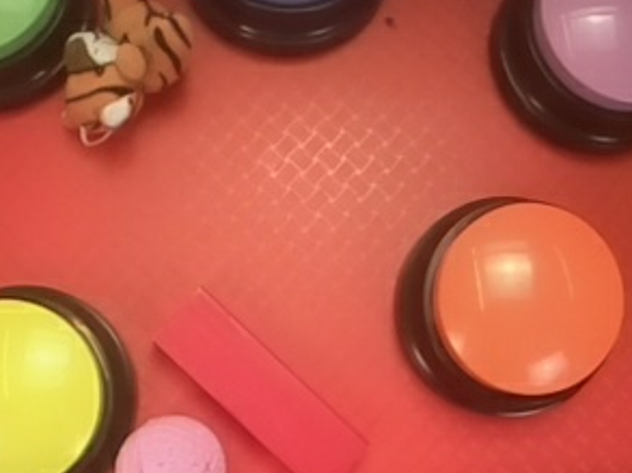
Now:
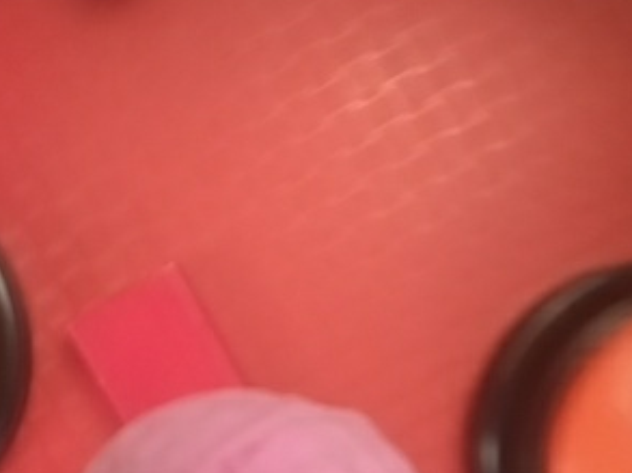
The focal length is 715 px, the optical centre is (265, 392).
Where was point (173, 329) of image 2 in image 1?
[209, 323]
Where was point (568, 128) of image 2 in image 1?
[395, 150]
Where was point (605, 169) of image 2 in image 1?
[424, 165]
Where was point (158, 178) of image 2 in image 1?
[175, 248]
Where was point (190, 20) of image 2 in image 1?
[168, 159]
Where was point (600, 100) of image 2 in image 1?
[408, 128]
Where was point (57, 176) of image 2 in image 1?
[119, 264]
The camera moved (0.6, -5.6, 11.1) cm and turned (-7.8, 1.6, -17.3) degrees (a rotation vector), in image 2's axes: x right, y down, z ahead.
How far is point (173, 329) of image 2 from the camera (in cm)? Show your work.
Match in image 1: (209, 323)
Lens distortion: small
With the camera's turn undone = (209, 323) rotated by (7.8, -1.6, 17.3) degrees = (226, 207)
Shift in y = 207 − 329 = -122 px
Pixels from centre = 207 − 392 = -185 px
Depth = (focal length × move down − pixels from centre × move ahead) / shift = (715 × (-5.6) − (-185) × 11.1) / (-122) = (-4004 − (-2053.5)) / (-122) = -1950.5 / (-122) = 16.0 cm
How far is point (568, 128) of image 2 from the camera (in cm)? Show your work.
Match in image 1: (395, 150)
Lens distortion: too large to triangulate
Depth ≈ 17.0 cm
